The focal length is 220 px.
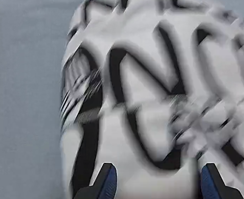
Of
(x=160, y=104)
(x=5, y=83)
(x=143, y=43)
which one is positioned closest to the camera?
(x=160, y=104)

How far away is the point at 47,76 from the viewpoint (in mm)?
237

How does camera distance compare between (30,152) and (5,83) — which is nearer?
(30,152)

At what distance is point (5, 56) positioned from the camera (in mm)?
249

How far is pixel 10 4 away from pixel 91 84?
0.907ft

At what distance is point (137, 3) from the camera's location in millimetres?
222

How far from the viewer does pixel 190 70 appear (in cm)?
18.1

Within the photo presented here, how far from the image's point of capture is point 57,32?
276mm

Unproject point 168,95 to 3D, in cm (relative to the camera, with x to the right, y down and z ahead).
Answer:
(3.6, -0.3, 16.7)

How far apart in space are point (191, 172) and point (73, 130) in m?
0.087

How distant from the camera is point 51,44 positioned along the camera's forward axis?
0.870 ft

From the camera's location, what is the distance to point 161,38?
19.4cm

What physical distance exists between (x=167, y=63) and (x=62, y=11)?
0.659 feet

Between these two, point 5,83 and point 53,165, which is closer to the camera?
point 53,165

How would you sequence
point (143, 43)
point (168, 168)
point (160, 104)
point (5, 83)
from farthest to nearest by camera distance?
point (5, 83) → point (143, 43) → point (160, 104) → point (168, 168)

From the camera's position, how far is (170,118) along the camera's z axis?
0.156m

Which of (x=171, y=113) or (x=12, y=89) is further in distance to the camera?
(x=12, y=89)

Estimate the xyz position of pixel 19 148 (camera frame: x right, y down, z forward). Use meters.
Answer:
(-0.097, 0.044, 0.185)

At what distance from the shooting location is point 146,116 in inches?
6.06

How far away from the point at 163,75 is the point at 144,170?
0.080 metres

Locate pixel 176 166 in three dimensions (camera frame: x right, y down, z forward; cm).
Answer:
(3.6, 4.5, 13.8)

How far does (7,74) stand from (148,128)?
18.6 centimetres

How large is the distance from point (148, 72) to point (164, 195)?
0.095m
